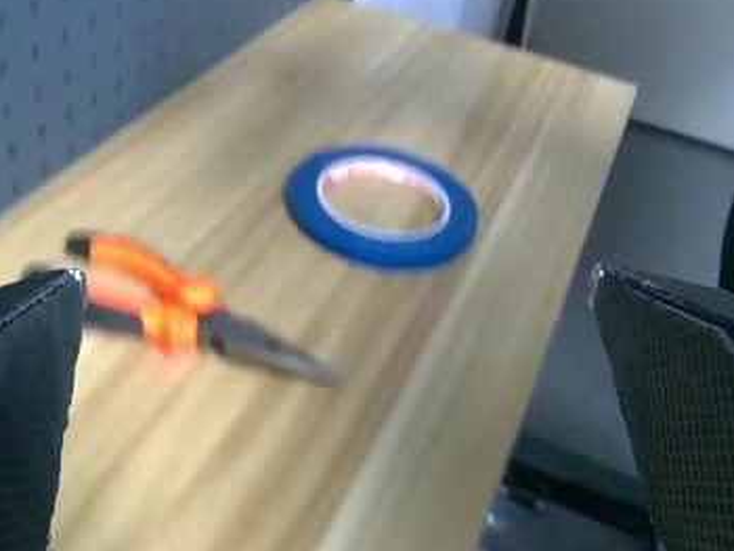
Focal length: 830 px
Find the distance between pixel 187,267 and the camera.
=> approximately 420 millimetres
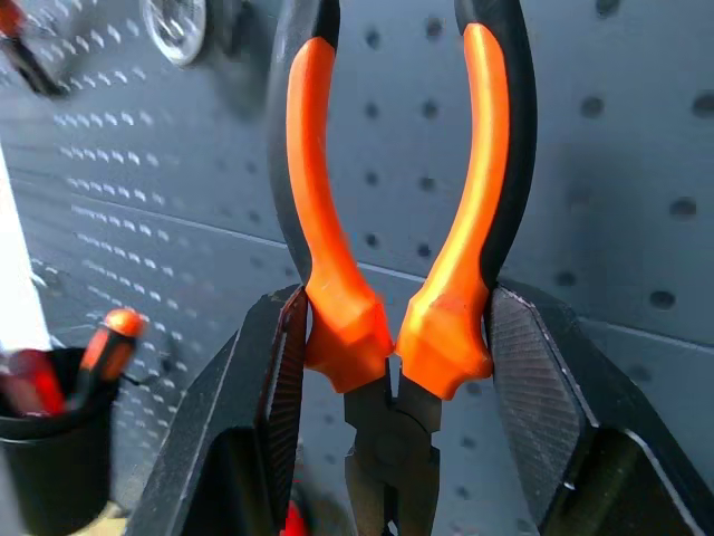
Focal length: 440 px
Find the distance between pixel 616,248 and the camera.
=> approximately 141 millimetres
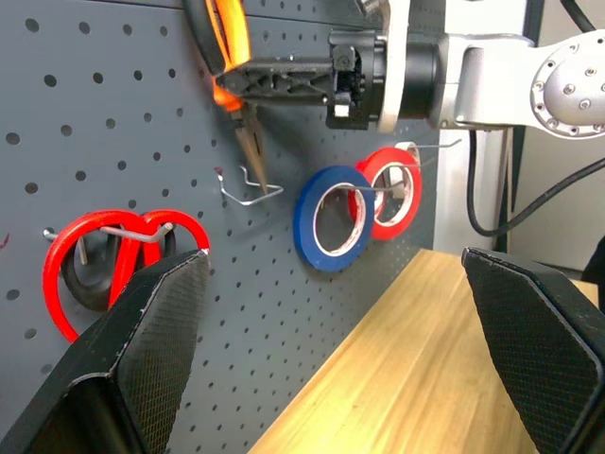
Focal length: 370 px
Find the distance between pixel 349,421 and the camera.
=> approximately 385 millimetres
